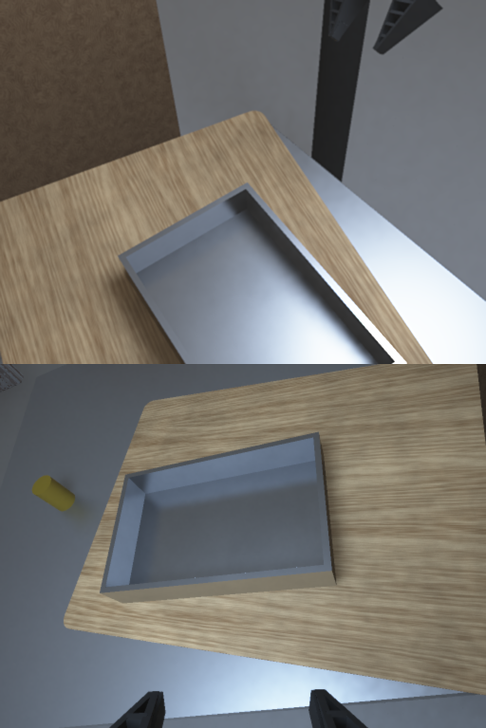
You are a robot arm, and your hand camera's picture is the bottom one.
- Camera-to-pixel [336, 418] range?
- approximately 47.0 cm
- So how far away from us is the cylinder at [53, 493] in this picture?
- approximately 55.1 cm
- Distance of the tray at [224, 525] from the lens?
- approximately 45.2 cm
